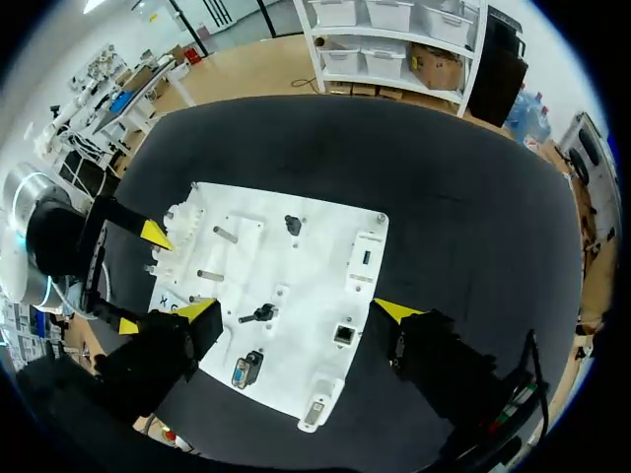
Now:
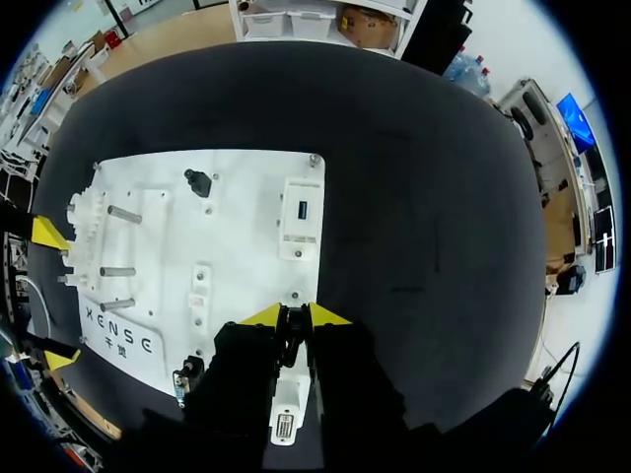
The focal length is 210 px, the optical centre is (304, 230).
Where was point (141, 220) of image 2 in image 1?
[237, 241]
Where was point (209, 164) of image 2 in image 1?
[299, 209]
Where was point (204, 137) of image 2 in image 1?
[295, 184]
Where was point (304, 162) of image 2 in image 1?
[373, 219]
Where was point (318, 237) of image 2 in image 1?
[375, 279]
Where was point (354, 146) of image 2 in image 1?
[413, 208]
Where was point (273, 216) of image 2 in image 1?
[344, 258]
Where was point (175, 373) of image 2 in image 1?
[239, 359]
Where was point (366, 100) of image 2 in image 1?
[427, 164]
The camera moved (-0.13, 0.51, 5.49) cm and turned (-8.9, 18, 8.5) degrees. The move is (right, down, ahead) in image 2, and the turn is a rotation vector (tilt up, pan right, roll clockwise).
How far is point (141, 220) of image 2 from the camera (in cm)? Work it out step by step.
Match in image 1: (237, 241)
Lens distortion: too large to triangulate
Depth by eye ≈ 15.1 cm
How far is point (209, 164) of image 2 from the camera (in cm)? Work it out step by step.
Match in image 1: (299, 209)
Lens distortion: too large to triangulate
Depth by eye ≈ 16.9 cm
